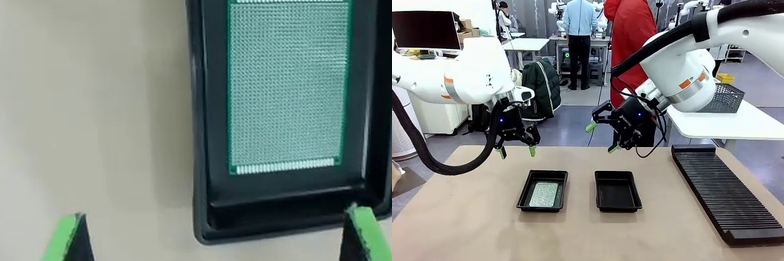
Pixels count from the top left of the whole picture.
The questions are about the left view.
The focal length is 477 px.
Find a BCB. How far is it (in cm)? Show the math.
Pixel: (288, 82)
Edges: (228, 83), (349, 83)
Apparent span = 349 − 228 = 121 px
Real span ≈ 8.1 cm
Distance = focal length × real span / apparent span = 477 × 8.1 / 121 = 31.9 cm
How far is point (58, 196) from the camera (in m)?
0.305
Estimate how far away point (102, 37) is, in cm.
28.0
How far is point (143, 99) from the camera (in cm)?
29.5
